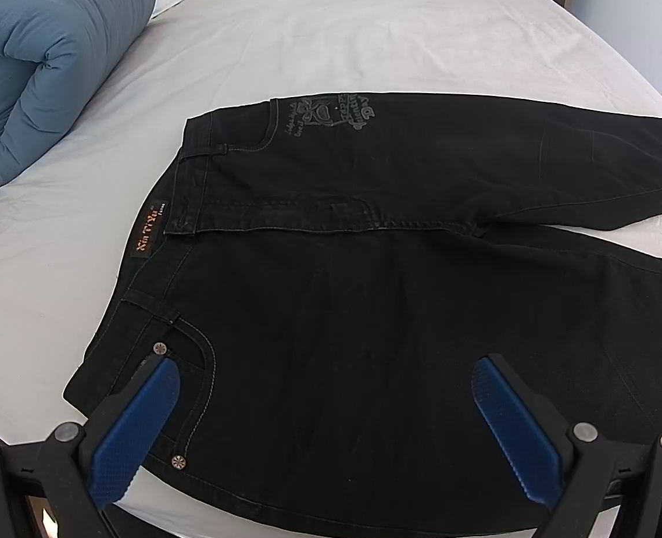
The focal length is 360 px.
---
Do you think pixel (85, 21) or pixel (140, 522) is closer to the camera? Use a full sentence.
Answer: Out of pixel (85, 21) and pixel (140, 522), closest to the camera is pixel (140, 522).
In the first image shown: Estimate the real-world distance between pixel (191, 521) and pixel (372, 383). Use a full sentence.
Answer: The direct distance between pixel (191, 521) and pixel (372, 383) works out to 6.3 inches.
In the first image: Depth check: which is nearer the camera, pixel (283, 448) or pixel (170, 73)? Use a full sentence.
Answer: Between pixel (283, 448) and pixel (170, 73), the one more in the foreground is pixel (283, 448).
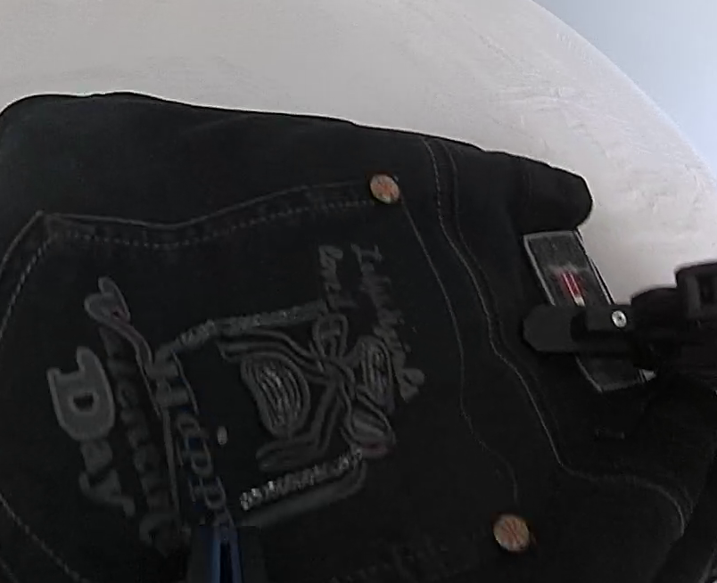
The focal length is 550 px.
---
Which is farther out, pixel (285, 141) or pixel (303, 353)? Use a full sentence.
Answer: In this photo, of pixel (285, 141) and pixel (303, 353), the more distant one is pixel (285, 141).
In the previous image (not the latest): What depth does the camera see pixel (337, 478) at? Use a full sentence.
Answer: The z-distance from the camera to pixel (337, 478) is 7.5 inches.
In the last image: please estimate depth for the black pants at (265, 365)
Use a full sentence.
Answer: The distance between the lens and the black pants at (265, 365) is 6.4 inches.
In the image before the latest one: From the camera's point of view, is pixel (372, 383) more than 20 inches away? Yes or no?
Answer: no
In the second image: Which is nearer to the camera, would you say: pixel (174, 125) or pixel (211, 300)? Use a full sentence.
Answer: Of pixel (174, 125) and pixel (211, 300), the one in front from the camera's view is pixel (211, 300).
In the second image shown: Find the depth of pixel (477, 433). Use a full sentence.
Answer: Seen from the camera, pixel (477, 433) lies at a depth of 7.2 inches.
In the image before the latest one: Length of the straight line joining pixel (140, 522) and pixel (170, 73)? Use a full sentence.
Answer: Pixel (170, 73) lies at a distance from pixel (140, 522) of about 24.9 inches.
